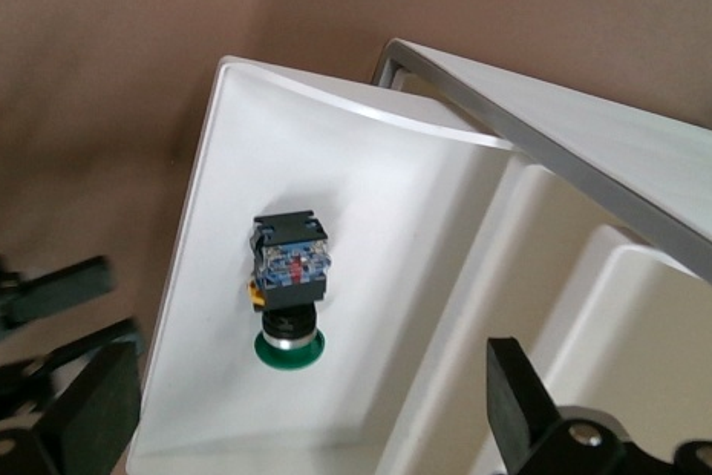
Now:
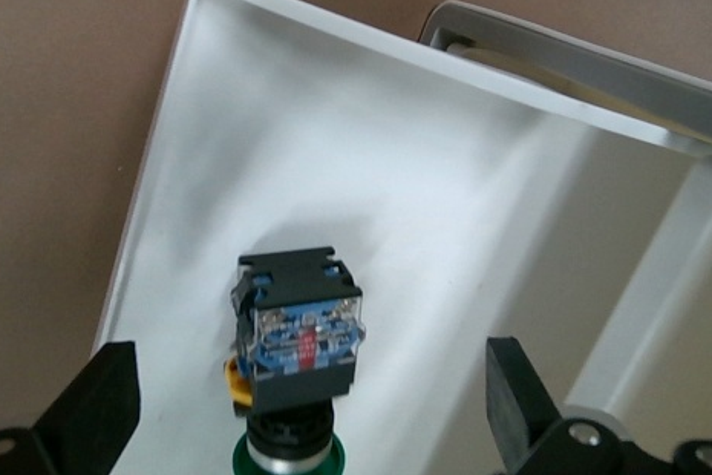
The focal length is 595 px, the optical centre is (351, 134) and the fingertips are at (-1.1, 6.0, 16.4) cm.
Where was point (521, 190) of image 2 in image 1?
[439, 172]
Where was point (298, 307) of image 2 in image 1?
[289, 245]
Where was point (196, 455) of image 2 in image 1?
[232, 341]
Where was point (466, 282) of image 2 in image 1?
[407, 232]
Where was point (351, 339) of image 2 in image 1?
[322, 265]
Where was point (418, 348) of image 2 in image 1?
[377, 277]
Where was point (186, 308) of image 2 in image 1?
[222, 251]
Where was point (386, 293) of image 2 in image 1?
[351, 239]
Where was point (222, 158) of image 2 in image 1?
[242, 162]
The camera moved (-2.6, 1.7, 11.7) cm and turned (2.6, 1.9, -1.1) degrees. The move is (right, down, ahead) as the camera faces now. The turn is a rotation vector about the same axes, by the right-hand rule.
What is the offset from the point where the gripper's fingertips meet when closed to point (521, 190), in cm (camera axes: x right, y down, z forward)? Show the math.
Match in image 1: (439, 172)
Lens distortion: small
With the camera's turn undone = (439, 172) rotated by (-2.6, -1.9, 1.1) degrees = (418, 200)
Parallax in x = 418 − 521 = -103 px
Pixels from centre = 418 − 351 = 67 px
Depth = (focal length × move right − pixels from centre × move ahead) / parallax = (595 × (-2.6) − 67 × 11.7) / (-103) = (-1547 − 783.9) / (-103) = -2330.9 / (-103) = 22.6 cm
Right of the camera = (x − centre x) × depth / focal length = (521 − 351) × 22.6 / 595 = 6.5 cm
Down from the camera = (y − centre y) × depth / focal length = (190 − 134) × 22.6 / 595 = 2.1 cm
Offset = (right, down, depth) − fingertips = (6.5, 2.1, 22.6) − (-1.1, 6.0, 16.4) = (7.6, -3.9, 6.2) cm
Between the fingers? no
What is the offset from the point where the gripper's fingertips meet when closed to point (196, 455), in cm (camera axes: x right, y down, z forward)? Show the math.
Match in image 1: (232, 341)
Lens distortion: small
With the camera's turn undone = (232, 341) rotated by (-2.6, -1.9, 1.1) degrees = (205, 371)
Parallax in y = 371 − 455 = -84 px
Pixels from centre = 371 − 134 = 237 px
Depth = (focal length × move down − pixels from centre × move ahead) / parallax = (595 × 1.7 − 237 × 11.7) / (-84) = (1011.5 − 2772.9) / (-84) = -1761.4 / (-84) = 21.0 cm
Right of the camera ≈ -5.5 cm
Down from the camera ≈ 11.5 cm
Offset = (right, down, depth) − fingertips = (-5.5, 11.5, 21.0) − (-1.1, 6.0, 16.4) = (-4.4, 5.5, 4.6) cm
Between the fingers? no
